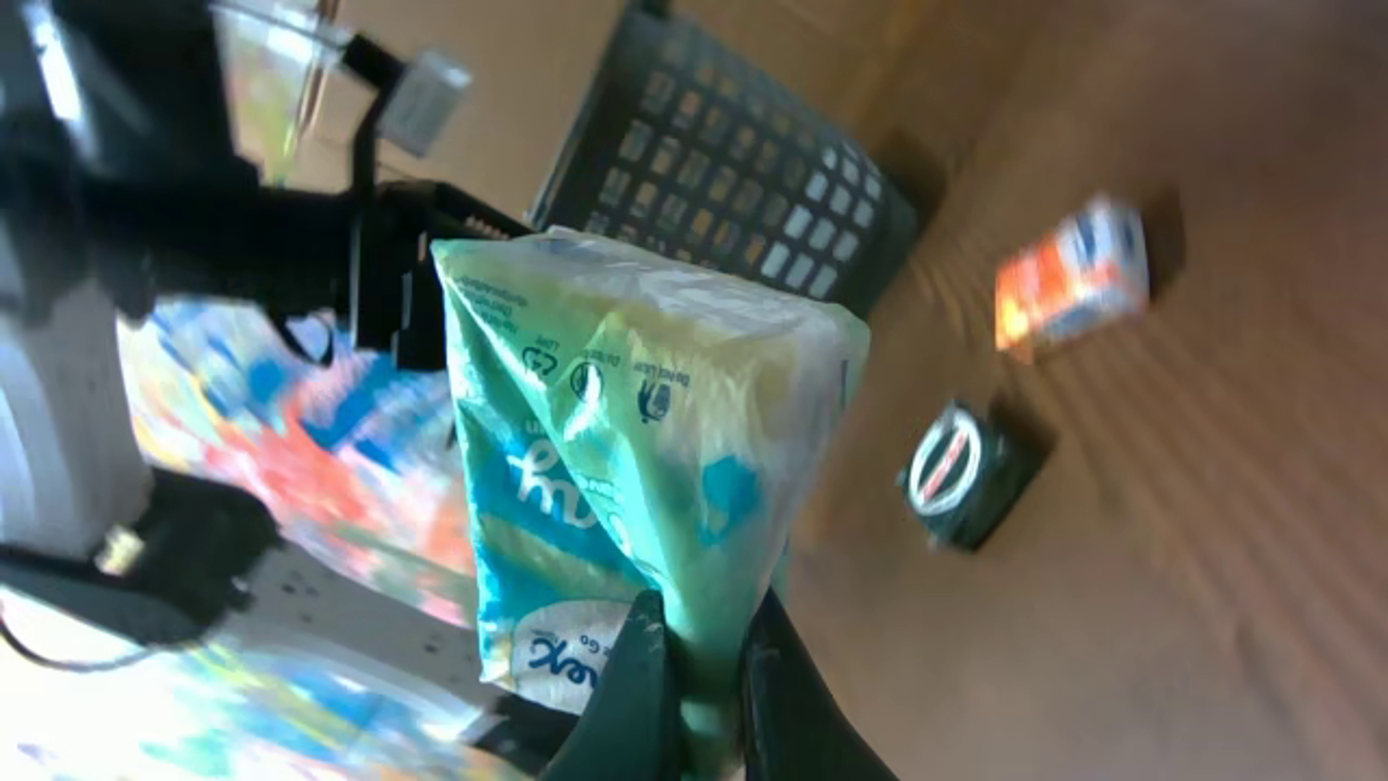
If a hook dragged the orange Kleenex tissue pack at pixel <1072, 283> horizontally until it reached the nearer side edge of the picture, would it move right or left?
right
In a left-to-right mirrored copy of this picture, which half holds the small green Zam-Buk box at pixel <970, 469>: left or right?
left
